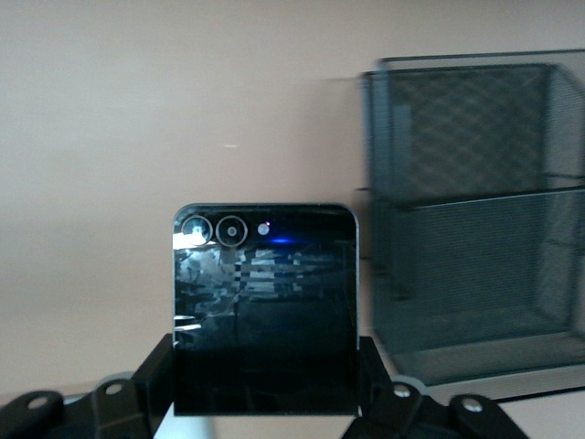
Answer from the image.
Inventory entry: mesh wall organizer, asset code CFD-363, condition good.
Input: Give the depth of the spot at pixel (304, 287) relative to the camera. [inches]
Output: 5.7
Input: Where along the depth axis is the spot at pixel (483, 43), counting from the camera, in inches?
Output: 16.6
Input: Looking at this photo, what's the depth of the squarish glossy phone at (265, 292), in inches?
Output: 5.7
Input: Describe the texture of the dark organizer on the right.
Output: Fine wire mesh
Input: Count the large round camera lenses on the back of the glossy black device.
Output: Two lenses
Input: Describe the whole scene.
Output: A glossy black phone is held upright between the two black jaws of a gripper. Behind it is a plain pale wall, and a dark mesh organizer stands on the right.
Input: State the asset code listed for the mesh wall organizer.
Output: The asset code is CFD-363.
